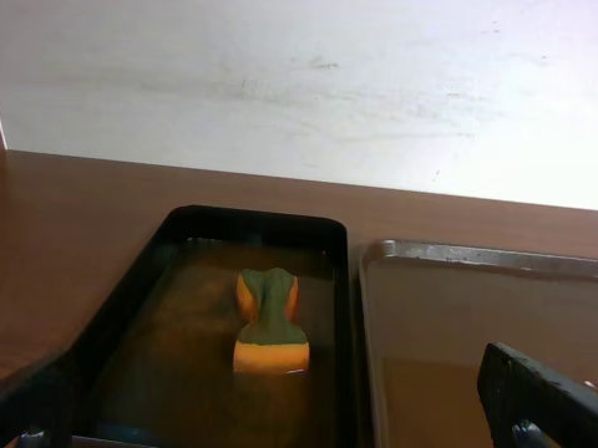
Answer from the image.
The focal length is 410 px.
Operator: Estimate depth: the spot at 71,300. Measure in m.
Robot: 0.351 m.
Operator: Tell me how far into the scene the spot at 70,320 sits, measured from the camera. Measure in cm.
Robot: 33.0 cm.
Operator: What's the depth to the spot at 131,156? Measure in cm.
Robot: 64.6 cm.
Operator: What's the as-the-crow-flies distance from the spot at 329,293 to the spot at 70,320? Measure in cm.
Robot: 22.8 cm.
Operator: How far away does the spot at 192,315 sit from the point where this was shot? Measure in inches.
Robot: 13.5 in.
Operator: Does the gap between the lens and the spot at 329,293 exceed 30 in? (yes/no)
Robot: No.
